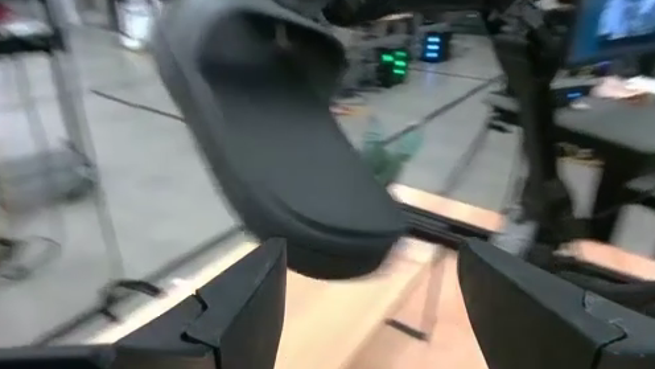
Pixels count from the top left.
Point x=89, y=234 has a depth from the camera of 233.4 centimeters.
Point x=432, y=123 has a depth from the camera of 398.5 centimeters.
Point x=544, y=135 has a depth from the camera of 58.9 centimeters.
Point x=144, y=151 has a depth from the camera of 339.6 centimeters.
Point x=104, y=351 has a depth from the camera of 3.7 centimeters.
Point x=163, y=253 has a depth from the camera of 221.4 centimeters.
